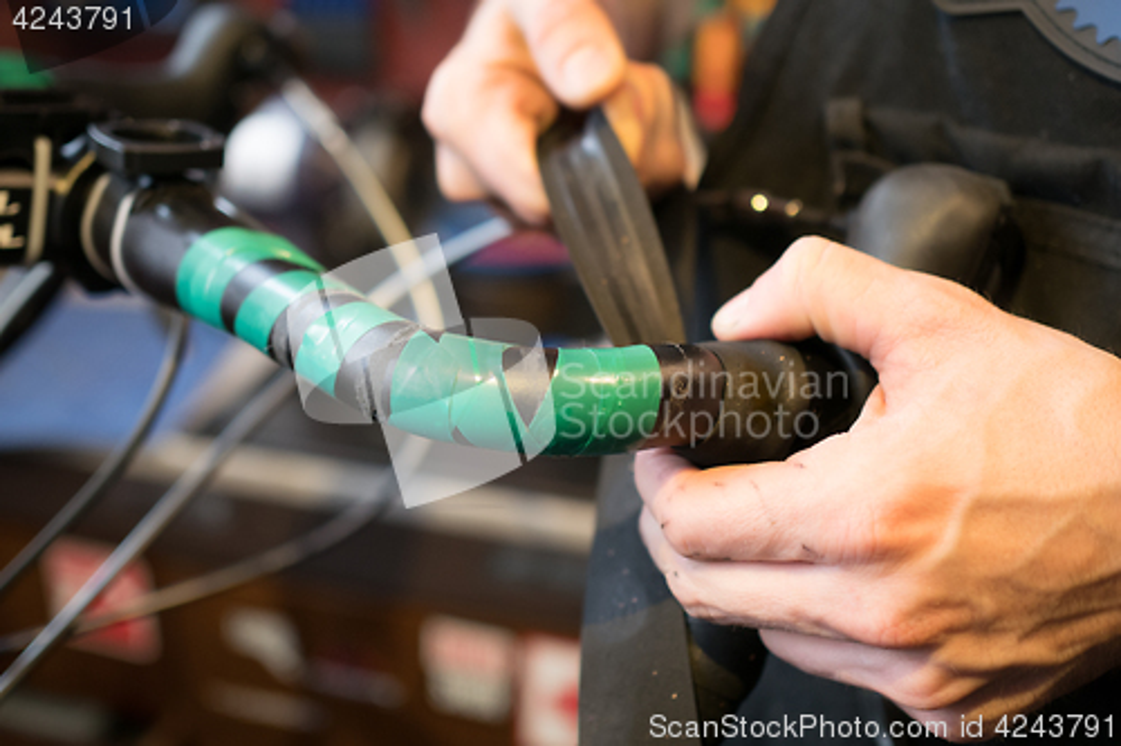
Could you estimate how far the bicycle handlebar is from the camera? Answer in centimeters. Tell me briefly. Close to 28 cm.
